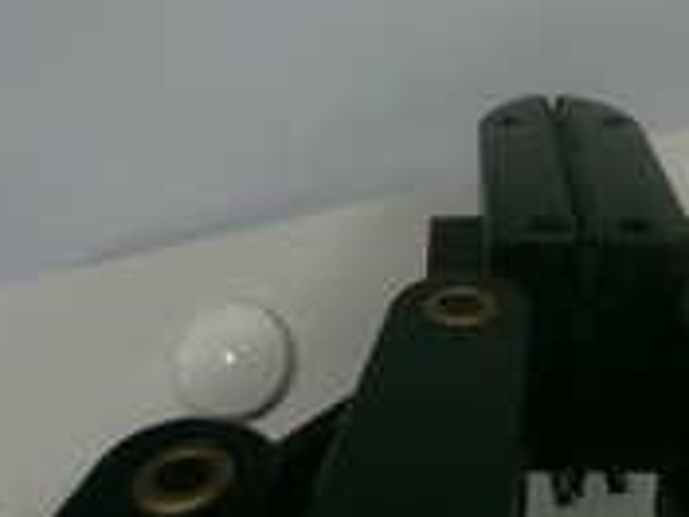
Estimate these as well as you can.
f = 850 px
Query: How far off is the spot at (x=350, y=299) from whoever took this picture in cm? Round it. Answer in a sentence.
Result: The distance from the camera to the spot at (x=350, y=299) is 11 cm.
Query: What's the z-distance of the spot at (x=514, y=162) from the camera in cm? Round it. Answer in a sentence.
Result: From the lens, the spot at (x=514, y=162) is about 9 cm away.
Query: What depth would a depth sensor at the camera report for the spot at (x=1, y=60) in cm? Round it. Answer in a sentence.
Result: The distance between the lens and the spot at (x=1, y=60) is 17 cm.
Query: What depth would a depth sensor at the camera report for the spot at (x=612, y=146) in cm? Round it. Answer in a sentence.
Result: The estimated depth of the spot at (x=612, y=146) from the camera is 9 cm.
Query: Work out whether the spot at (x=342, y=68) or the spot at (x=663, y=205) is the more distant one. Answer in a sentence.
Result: Checking the spot at (x=342, y=68) against the spot at (x=663, y=205), the farther from the camera turns out to be the spot at (x=342, y=68).
